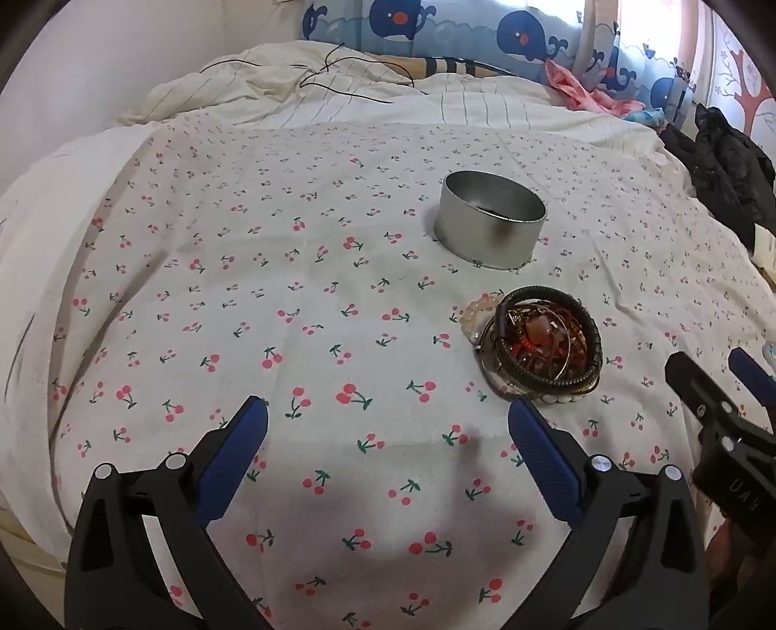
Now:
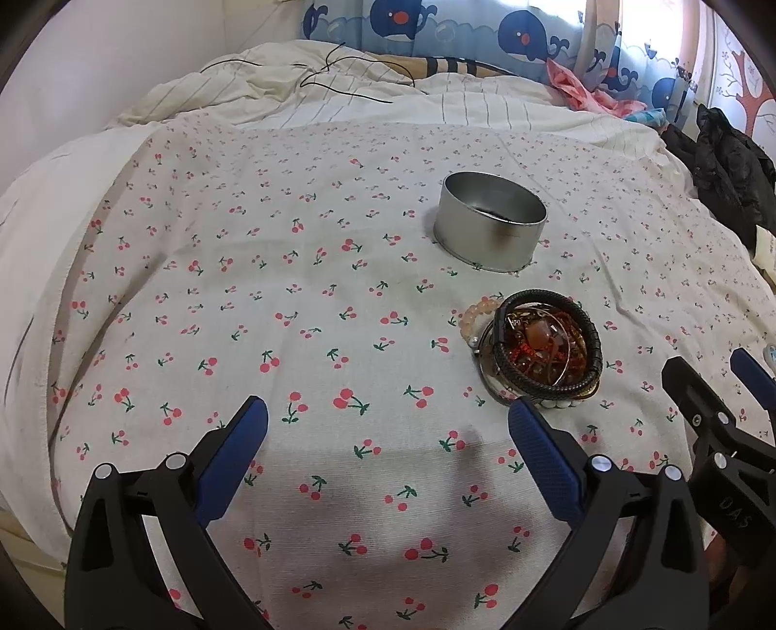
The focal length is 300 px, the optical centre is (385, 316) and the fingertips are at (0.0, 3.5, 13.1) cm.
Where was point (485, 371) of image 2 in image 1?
[486, 366]
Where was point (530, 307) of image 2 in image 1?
[530, 304]
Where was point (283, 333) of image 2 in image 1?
[285, 329]
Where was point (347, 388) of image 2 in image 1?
[350, 384]
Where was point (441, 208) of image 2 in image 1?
[441, 206]
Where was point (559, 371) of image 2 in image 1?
[560, 366]
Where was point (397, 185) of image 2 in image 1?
[398, 184]
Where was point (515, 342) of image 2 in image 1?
[516, 338]
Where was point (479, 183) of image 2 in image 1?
[479, 182]
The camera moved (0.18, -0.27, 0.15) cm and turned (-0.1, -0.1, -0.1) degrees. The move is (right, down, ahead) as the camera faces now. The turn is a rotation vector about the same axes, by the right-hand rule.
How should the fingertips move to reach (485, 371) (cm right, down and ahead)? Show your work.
Same point in image 1: (486, 366)
Lens distortion: small
Corrected for the turn = (486, 366) rotated by (0.1, 0.1, 0.1) degrees = (486, 366)
Shift in y = 366 - 371 = -5 px, too small to triangulate
Depth ≈ 17.4 cm
Right of the camera ≈ 6.1 cm
Down from the camera ≈ 3.4 cm
From the fingertips = (right, down, depth) - fingertips = (6.1, 3.4, 17.4) - (0.0, 3.5, 13.1) = (6.1, -0.1, 4.3) cm
Between the fingers? no
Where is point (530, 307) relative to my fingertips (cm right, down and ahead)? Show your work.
Same point in image 1: (530, 304)
Lens distortion: small
Corrected for the turn = (530, 304) rotated by (0.1, 0.1, 0.1) degrees = (531, 304)
Shift in y = 304 - 307 = -3 px, too small to triangulate
Depth ≈ 18.6 cm
Right of the camera ≈ 9.8 cm
Down from the camera ≈ -0.6 cm
From the fingertips = (right, down, depth) - fingertips = (9.8, -0.6, 18.6) - (0.0, 3.5, 13.1) = (9.8, -4.1, 5.5) cm
Between the fingers? no
